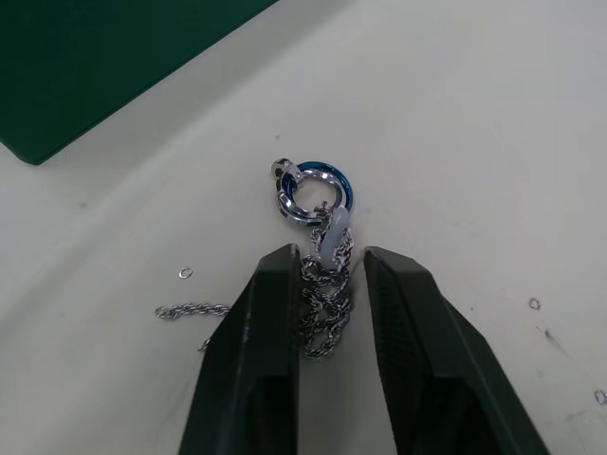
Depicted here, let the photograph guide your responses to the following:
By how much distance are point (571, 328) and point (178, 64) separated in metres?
0.15

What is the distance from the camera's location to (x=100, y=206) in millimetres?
110

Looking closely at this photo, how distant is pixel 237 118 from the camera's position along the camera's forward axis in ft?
0.42

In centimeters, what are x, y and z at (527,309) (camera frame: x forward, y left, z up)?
(10.2, -6.3, -2.3)

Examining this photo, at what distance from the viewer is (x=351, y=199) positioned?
0.365 ft

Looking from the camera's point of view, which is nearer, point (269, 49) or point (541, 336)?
point (541, 336)

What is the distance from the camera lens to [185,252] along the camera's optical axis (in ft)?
0.34

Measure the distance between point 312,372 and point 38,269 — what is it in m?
0.08

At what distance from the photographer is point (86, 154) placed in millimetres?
118

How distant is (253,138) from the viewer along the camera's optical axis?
0.12m

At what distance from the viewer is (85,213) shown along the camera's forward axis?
0.11 metres

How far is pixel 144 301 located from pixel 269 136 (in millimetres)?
64

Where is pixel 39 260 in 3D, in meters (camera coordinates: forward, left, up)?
(0.102, 0.073, -0.009)

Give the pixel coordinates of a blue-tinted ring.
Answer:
[318, 189]

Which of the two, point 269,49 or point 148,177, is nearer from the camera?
point 148,177

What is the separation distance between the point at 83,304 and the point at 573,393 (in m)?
0.13

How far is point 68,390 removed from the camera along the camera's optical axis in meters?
0.09
